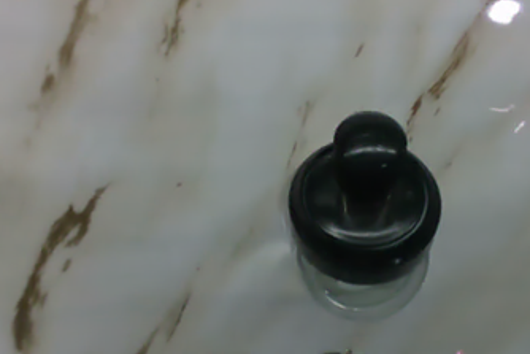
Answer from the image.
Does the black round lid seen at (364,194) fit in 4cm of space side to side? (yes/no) no
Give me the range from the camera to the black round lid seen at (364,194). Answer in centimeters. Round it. 28cm
